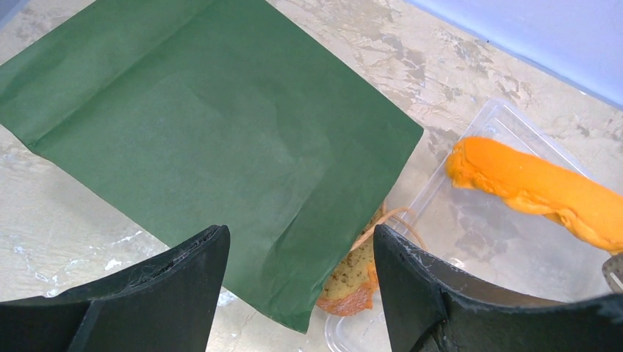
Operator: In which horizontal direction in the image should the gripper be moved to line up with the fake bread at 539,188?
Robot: right
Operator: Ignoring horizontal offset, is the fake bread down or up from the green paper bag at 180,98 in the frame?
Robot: down
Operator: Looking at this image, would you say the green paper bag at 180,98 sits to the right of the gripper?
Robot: no
